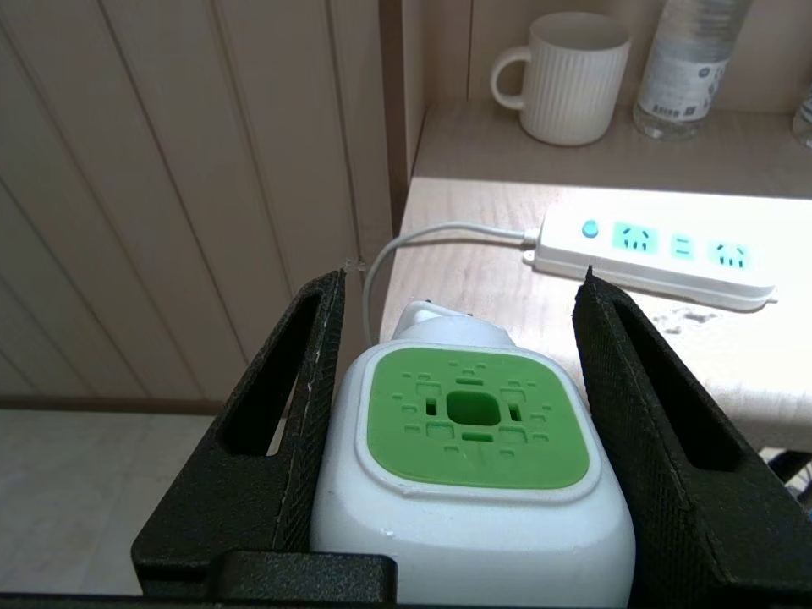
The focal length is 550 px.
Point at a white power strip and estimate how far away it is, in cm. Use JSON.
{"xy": [652, 250], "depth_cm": 39.3}
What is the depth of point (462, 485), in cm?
7.8
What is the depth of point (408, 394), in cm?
9.3
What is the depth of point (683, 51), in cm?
47.5
